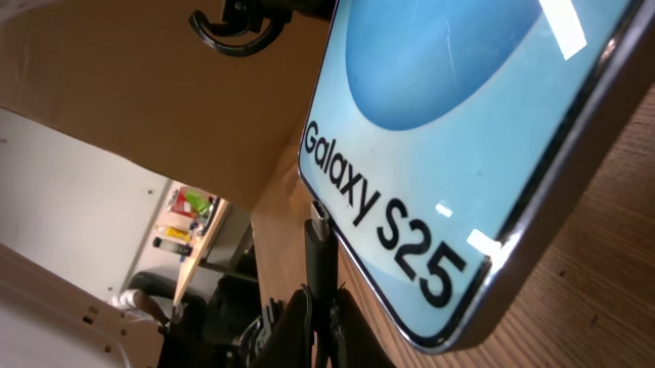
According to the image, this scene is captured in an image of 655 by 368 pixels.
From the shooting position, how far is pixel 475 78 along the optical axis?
1.75 inches

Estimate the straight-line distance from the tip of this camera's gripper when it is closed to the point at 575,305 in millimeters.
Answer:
152

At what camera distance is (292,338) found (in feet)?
0.214

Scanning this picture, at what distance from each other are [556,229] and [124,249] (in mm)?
2432

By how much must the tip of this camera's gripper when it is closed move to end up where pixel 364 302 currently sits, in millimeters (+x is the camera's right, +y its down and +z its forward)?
(39, 79, 221)

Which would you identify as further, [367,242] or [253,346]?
[253,346]

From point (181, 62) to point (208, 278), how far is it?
1.716 meters

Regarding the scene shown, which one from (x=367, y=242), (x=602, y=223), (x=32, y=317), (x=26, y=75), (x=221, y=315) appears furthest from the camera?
(x=221, y=315)

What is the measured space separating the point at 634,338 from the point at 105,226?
2.391 metres

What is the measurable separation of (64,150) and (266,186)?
175.2cm

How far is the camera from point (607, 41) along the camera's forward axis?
0.031 meters

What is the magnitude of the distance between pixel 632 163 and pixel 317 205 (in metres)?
0.184

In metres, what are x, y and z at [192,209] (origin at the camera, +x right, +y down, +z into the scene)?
(-0.800, 0.159, 2.015)

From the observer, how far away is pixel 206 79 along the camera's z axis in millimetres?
690

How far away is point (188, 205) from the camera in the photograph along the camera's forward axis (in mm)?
2016

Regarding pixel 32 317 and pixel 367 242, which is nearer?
pixel 367 242

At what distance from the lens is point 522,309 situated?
190mm

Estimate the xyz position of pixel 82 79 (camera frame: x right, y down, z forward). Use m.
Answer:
(-0.488, -0.209, 0.662)

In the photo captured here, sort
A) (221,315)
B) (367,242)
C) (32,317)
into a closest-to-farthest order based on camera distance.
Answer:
1. (367,242)
2. (32,317)
3. (221,315)

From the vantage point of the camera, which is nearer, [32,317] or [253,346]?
[32,317]

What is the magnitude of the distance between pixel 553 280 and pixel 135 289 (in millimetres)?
2372

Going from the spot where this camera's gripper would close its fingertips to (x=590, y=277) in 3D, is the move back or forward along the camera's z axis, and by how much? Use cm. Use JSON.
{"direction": "forward", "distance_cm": 7.4}

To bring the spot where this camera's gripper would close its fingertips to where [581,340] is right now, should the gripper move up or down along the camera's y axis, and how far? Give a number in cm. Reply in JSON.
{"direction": "down", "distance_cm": 4.3}

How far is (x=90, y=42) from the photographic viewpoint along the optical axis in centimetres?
64.2

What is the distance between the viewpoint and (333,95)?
3.31 inches

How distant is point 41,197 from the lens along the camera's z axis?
1.922 meters

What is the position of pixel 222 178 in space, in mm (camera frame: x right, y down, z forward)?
(-239, -11, 780)
